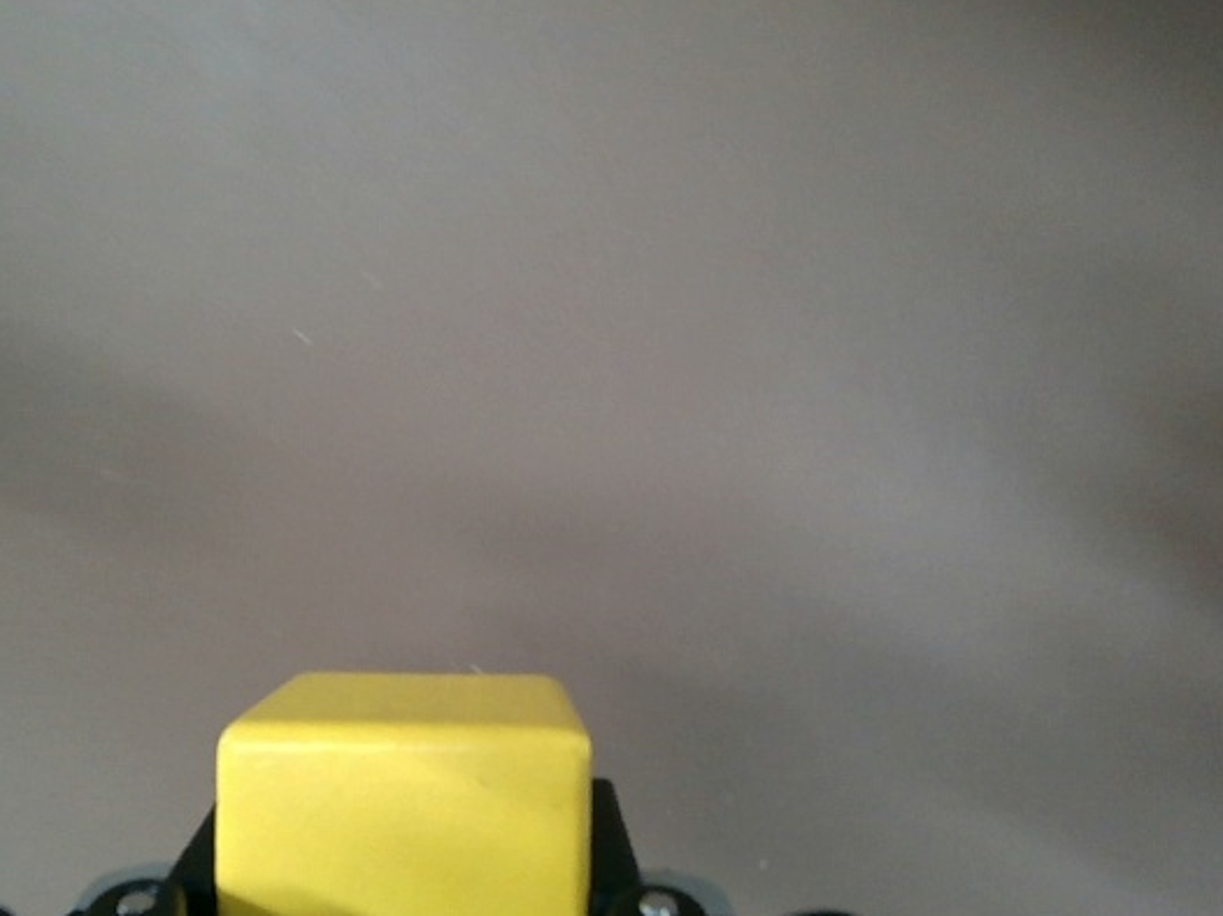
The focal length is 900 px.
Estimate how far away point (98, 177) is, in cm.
32.7
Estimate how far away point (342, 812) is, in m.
0.120
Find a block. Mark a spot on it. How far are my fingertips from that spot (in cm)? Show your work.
Where the fingertips would meet: pixel (428, 826), depth ≈ 16.4 cm
Block: pixel (405, 810), depth ≈ 12.0 cm
Forward = object depth − fingertip depth = 12.0 − 16.4 = -4.4 cm
Right of the fingertips ≈ 0.0 cm
Down from the fingertips ≈ -1.8 cm
Total distance = √(forward² + right² + down²) = √((-4.4)² + 0.0² + (-1.8)²) = 4.8 cm
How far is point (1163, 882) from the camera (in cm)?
37.5
